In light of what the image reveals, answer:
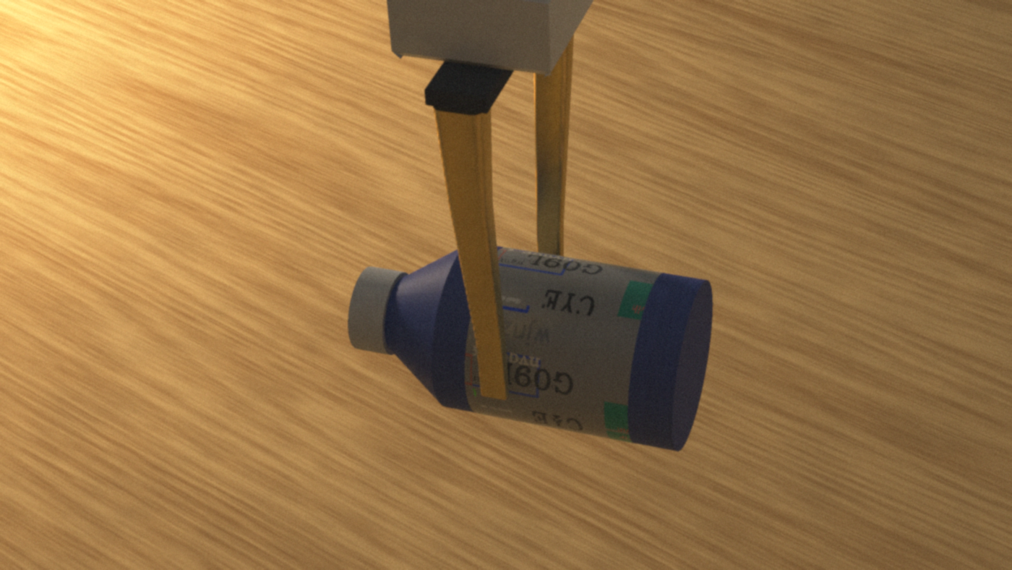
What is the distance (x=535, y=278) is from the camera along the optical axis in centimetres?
57.2

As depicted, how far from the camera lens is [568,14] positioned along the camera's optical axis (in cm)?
49.1

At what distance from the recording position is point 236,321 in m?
1.13

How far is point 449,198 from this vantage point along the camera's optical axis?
507 millimetres

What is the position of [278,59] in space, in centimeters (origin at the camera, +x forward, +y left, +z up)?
(140.1, 18.7, 18.5)

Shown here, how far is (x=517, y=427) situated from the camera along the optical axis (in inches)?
41.43

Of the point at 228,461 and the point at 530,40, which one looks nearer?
the point at 530,40

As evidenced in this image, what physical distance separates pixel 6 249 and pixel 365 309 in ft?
2.15

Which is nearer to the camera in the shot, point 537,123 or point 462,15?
point 462,15

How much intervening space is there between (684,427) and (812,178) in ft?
2.41

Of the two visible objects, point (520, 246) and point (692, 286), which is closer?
point (692, 286)

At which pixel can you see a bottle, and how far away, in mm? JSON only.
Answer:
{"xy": [558, 342], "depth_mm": 561}

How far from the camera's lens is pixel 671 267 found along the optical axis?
3.905 feet

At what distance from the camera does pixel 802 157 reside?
130.9cm

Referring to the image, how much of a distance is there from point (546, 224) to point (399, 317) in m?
0.06

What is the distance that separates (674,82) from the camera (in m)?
1.39

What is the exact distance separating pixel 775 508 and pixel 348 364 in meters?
0.29

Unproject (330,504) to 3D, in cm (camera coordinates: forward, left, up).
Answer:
(99.3, 10.2, -12.8)
